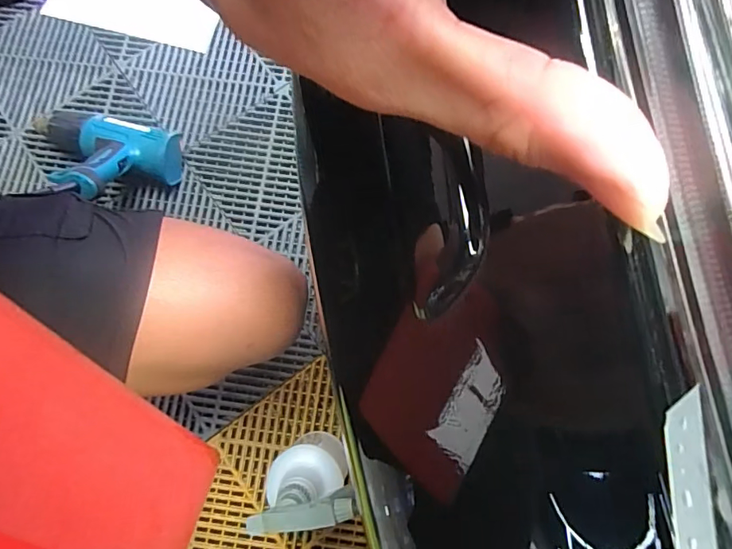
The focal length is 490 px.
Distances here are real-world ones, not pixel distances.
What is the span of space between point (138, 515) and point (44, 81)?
922 mm

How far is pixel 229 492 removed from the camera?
0.678 meters

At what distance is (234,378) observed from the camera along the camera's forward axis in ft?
2.327

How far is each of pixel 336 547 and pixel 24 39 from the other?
965mm

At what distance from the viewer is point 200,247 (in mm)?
436

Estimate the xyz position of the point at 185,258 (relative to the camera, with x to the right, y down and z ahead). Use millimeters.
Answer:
(-156, -13, 421)

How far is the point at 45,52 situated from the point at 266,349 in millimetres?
739

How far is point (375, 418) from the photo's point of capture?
7.86 inches

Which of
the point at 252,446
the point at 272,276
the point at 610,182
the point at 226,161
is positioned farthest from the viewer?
the point at 226,161

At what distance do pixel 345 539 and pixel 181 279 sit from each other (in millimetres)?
454

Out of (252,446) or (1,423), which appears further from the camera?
(252,446)

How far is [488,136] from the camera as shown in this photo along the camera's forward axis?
0.313 ft

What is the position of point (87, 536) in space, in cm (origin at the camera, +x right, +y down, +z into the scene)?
(-6.7, 6.3, 11.7)

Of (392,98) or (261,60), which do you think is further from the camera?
(261,60)

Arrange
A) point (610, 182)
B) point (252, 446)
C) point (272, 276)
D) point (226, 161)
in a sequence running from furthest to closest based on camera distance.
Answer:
point (226, 161) > point (252, 446) > point (272, 276) > point (610, 182)

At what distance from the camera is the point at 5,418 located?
0.337 ft

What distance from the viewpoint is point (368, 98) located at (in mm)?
105

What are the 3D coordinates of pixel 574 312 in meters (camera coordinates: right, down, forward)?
(0.097, 0.018, 0.227)

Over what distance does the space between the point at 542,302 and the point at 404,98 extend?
0.158 m

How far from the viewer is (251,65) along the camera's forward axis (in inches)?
32.01

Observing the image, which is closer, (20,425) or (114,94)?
(20,425)

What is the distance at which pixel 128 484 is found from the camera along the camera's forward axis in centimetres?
12.8

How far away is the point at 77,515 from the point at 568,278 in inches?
8.14
